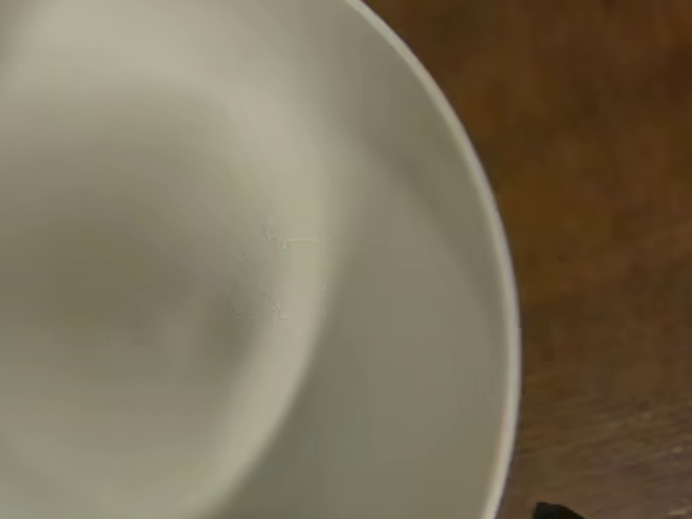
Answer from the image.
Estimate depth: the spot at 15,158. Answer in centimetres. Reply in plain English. The range from the camera to the spot at 15,158 is 18.7 centimetres.
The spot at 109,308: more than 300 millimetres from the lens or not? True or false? False.
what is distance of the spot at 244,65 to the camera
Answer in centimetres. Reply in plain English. The spot at 244,65 sits 17.9 centimetres from the camera.
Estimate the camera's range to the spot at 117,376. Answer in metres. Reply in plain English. Looking through the camera, the spot at 117,376 is about 0.175 metres away.
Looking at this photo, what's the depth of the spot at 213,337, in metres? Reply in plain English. From where the picture was taken, the spot at 213,337 is about 0.176 metres away.
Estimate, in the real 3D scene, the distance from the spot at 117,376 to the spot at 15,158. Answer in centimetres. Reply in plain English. As the crow flies, the spot at 117,376 to the spot at 15,158 is 7.2 centimetres.
